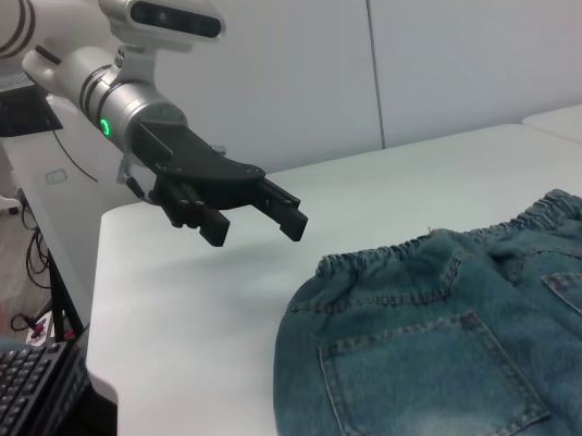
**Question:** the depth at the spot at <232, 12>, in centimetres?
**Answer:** 81.0 cm

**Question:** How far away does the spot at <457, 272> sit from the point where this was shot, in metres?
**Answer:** 0.512 m

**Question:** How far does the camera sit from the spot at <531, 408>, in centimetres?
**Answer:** 37.6 cm

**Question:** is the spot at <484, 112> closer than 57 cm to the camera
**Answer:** no

